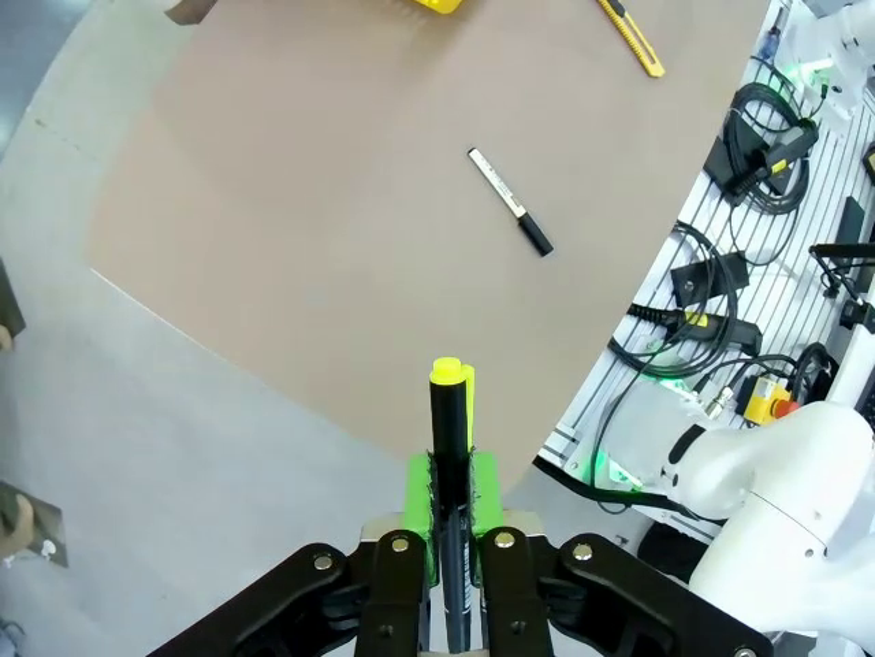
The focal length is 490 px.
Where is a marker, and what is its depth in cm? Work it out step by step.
Position in the image: (533, 232)
Opposite edges: (472, 150), (548, 253)
Span in the image = sqrt((548 - 472)^2 + (253 - 150)^2) = 128 px
True span: about 13.6 cm
Depth = focal length * true span / span in the image = 490 * 13.6 / 128 = 52.1 cm
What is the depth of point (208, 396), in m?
1.40
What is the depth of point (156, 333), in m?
1.35
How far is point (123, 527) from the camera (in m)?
1.42
